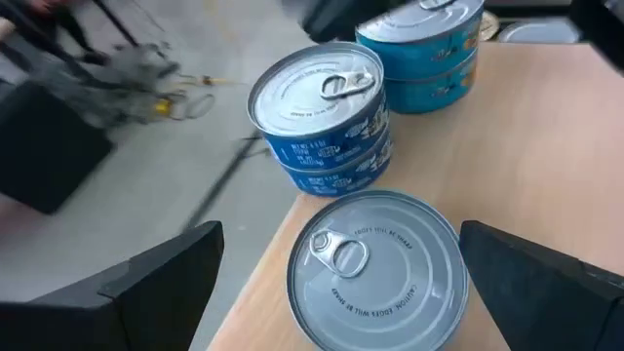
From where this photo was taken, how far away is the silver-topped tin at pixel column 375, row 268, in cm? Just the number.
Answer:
14.8
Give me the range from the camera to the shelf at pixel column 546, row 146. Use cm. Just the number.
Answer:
19.0
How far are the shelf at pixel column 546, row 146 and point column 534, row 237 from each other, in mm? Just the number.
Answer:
62
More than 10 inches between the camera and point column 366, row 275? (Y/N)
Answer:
N.
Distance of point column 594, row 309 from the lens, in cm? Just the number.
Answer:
6.1
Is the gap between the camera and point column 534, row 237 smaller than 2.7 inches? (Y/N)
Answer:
N.
